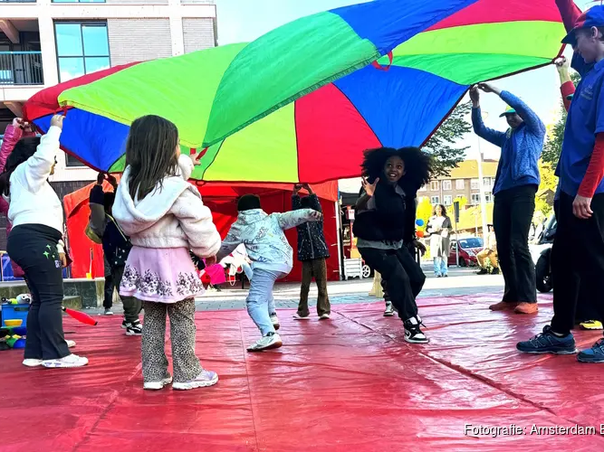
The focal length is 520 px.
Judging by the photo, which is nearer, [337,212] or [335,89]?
[335,89]

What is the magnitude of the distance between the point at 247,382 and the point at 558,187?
2.33m

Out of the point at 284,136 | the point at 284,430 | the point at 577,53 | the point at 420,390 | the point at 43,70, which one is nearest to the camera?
the point at 284,430

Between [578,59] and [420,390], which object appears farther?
[578,59]

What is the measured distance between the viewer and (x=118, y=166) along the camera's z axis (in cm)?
643

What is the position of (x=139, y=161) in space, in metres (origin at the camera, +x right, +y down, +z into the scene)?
(-0.93, -0.37, 3.03)

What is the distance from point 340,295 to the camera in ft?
30.8

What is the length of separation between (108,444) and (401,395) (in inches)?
55.8

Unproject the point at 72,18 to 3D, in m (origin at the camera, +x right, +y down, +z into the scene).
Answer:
(-8.13, -7.38, 18.73)

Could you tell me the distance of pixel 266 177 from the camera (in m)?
6.60

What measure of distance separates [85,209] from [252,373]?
36.6 feet

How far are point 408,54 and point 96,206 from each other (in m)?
3.40

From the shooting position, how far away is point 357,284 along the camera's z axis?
12194mm

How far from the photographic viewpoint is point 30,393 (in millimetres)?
3116

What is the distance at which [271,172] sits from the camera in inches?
259

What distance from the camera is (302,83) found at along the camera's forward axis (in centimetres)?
332

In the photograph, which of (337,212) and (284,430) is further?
(337,212)

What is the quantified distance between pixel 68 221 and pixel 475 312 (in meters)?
10.7

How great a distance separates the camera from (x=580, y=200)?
2.99 meters

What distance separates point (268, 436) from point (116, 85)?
10.4 feet

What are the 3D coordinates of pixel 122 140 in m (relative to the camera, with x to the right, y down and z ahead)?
(-2.12, -1.01, 6.23)

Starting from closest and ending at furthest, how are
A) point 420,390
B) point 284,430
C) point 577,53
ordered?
point 284,430
point 420,390
point 577,53

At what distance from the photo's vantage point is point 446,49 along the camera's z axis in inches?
198
